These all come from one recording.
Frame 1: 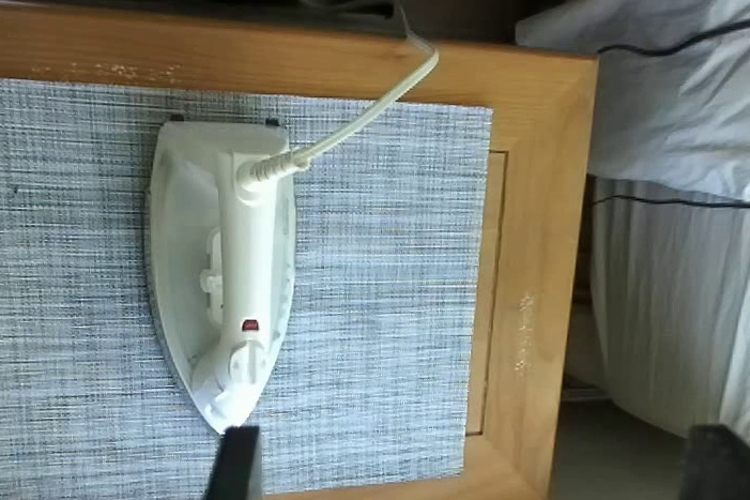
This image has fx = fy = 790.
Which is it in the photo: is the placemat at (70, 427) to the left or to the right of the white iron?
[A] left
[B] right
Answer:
[A]
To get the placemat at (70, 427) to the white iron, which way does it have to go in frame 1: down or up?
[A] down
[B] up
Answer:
[B]
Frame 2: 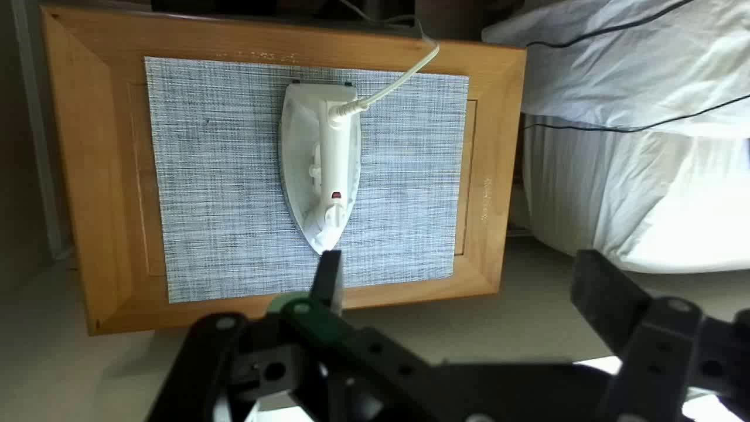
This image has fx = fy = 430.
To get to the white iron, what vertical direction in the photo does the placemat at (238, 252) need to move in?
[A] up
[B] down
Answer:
[A]
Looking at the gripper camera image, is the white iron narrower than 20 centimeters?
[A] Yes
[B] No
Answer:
[A]
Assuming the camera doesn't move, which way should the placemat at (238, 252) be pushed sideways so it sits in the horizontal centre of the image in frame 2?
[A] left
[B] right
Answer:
[B]
